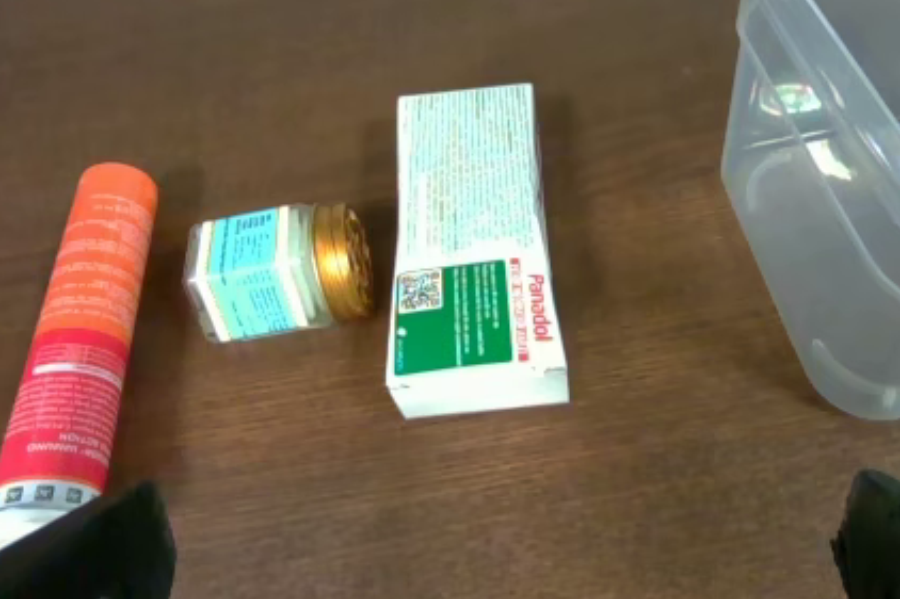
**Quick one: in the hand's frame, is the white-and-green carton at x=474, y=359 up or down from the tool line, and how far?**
down 0.04 m

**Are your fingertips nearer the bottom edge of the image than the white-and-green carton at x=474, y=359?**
yes

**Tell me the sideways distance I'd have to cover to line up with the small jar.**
left 0.07 m

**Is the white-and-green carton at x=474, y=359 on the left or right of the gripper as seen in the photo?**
left

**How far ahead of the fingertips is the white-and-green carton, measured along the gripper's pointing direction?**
approx. 0.09 m

